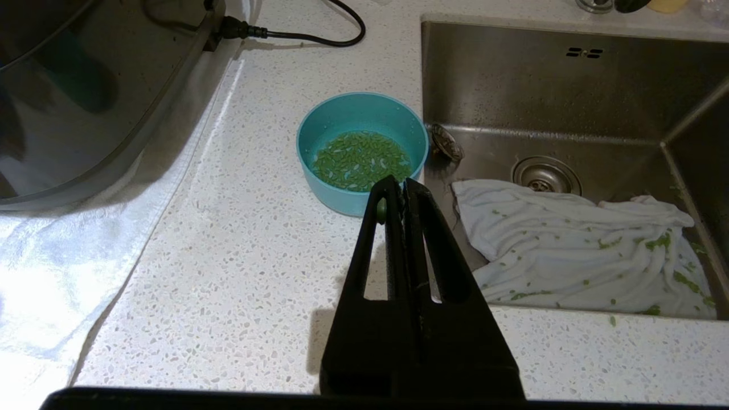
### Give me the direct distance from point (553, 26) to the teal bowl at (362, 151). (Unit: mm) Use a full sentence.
Between point (553, 26) and the teal bowl at (362, 151), the distance is 351 mm.

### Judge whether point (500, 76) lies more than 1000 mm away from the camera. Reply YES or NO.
NO

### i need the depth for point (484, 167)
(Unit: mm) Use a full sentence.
The image puts point (484, 167) at a depth of 593 mm.

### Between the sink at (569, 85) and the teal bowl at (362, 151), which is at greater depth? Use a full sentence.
Of the sink at (569, 85) and the teal bowl at (362, 151), the more remote from the camera is the sink.

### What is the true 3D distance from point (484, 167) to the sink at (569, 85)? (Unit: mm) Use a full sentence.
The 3D distance between point (484, 167) and the sink at (569, 85) comes to 172 mm.

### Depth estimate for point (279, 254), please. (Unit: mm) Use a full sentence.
The distance between the camera and point (279, 254) comes out to 299 mm.

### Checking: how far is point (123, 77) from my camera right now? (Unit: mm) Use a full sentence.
The distance between the lens and point (123, 77) is 244 mm.

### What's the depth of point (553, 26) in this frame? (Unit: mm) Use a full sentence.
The estimated depth of point (553, 26) from the camera is 482 mm.

